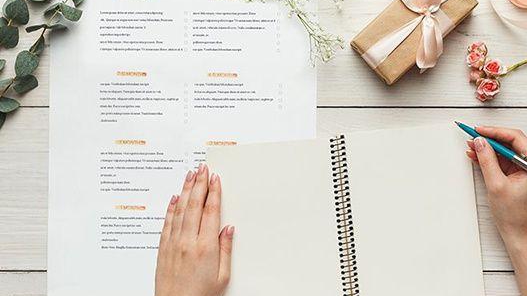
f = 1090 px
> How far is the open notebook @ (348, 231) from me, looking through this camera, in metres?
1.230 m.
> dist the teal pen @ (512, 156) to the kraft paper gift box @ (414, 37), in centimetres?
17.0 cm.
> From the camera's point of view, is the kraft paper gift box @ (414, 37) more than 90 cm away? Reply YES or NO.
YES.
